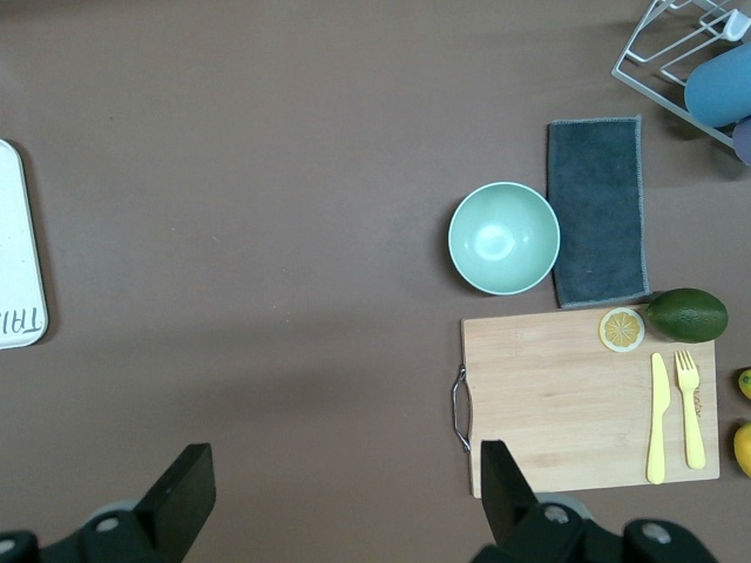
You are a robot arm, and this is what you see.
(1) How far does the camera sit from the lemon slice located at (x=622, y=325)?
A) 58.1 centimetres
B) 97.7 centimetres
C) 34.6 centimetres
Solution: A
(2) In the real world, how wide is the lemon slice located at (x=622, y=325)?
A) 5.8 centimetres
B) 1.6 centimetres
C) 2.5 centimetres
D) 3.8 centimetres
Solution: A
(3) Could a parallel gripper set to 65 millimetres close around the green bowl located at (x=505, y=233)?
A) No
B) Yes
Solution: A
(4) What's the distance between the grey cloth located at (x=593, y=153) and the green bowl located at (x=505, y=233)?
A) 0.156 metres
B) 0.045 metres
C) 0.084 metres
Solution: A
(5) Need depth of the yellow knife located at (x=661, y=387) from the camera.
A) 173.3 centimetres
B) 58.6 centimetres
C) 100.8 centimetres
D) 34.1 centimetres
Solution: B
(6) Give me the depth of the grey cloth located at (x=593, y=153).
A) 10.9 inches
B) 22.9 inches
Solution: B
